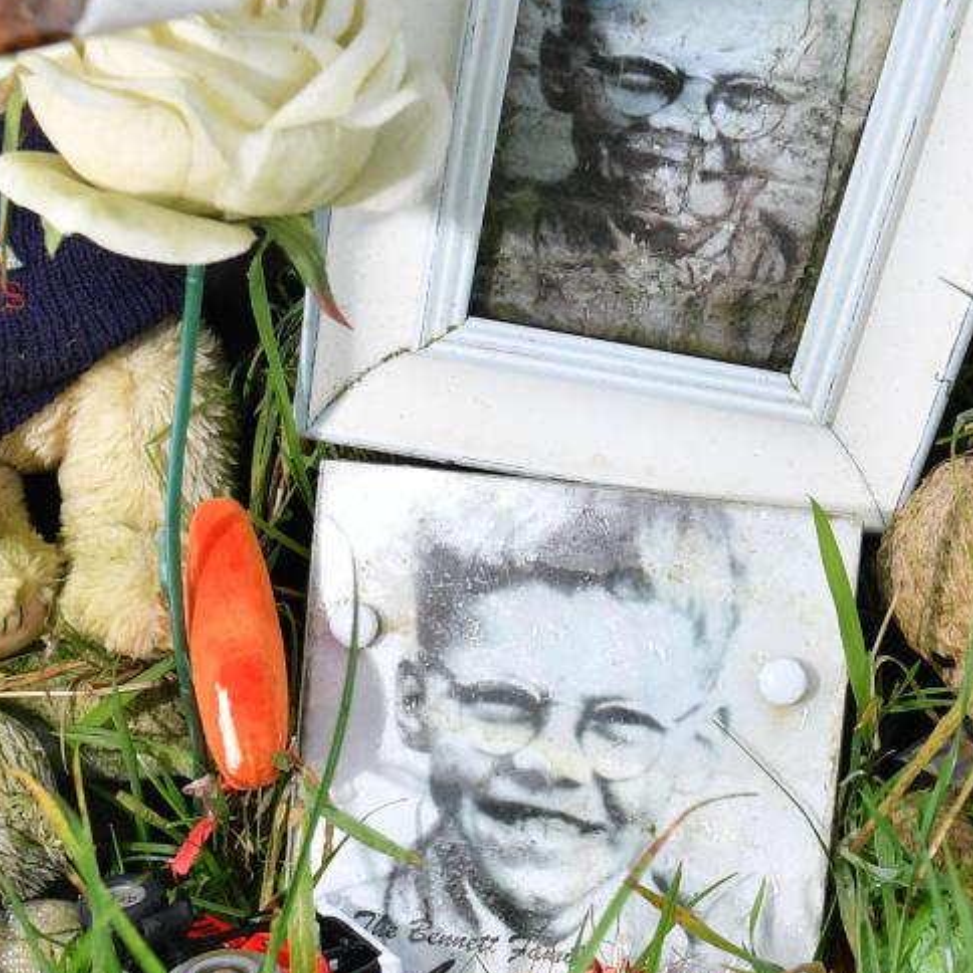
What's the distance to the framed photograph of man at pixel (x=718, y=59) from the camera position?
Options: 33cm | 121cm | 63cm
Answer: 63cm
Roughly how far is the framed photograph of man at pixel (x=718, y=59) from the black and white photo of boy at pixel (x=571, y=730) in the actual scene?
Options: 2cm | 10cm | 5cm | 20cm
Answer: 20cm
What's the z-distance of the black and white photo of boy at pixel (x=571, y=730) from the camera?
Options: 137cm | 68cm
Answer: 68cm
